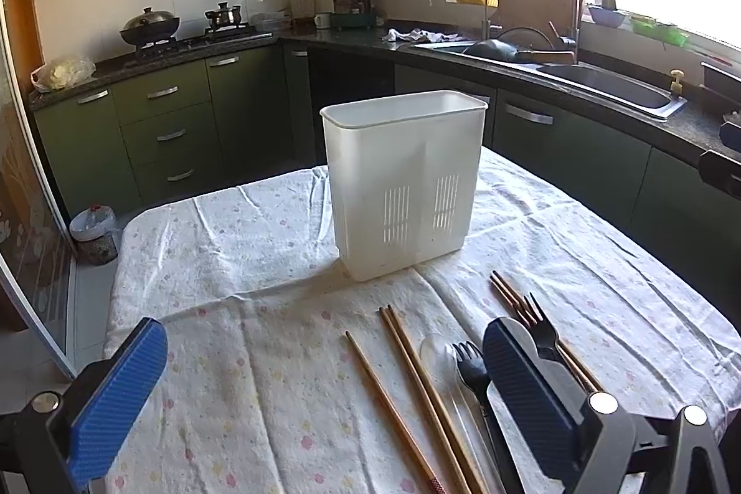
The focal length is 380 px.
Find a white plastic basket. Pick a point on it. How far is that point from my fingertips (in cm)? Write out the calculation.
Where the fingertips would meet: pixel (323, 316), depth ≈ 13.1 cm
White plastic basket: pixel (401, 155), depth ≈ 30.1 cm
Ahead = object depth − fingertip depth = 30.1 − 13.1 = 17.0 cm
Right of the fingertips ≈ 6.3 cm
Down from the fingertips ≈ -8.4 cm
Straight-line distance = √(ahead² + right² + down²) = √(17.0² + 6.3² + (-8.4)²) = 20.0 cm
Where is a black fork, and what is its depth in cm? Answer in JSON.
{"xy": [471, 366], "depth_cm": 26.1}
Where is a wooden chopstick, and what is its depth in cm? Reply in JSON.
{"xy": [436, 487], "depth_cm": 18.7}
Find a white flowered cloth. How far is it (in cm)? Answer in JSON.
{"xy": [263, 487], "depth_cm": 20.0}
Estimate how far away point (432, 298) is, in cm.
33.3
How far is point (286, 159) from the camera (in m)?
2.143
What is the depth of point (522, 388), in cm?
8.0
